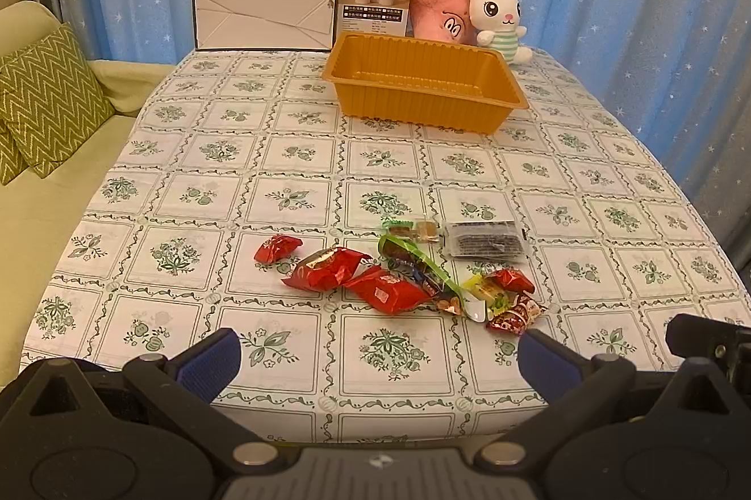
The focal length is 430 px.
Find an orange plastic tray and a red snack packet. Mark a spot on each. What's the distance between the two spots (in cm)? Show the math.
Orange plastic tray: pixel (392, 71), depth ≈ 69.1 cm
Red snack packet: pixel (326, 268), depth ≈ 34.8 cm
Offset in the image plane ≈ 30.9 cm
Depth offset = 69.1 − 34.8 = 34.3 cm
Distance = √(offset in the image plane² + depth offset²) = √(30.9² + 34.3²) = 46.2 cm
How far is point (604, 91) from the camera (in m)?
1.040
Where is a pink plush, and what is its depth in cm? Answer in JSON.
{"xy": [439, 2], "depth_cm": 74.0}
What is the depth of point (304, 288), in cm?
34.3
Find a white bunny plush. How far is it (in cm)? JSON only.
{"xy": [493, 7], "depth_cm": 71.2}
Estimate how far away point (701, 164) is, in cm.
109.2
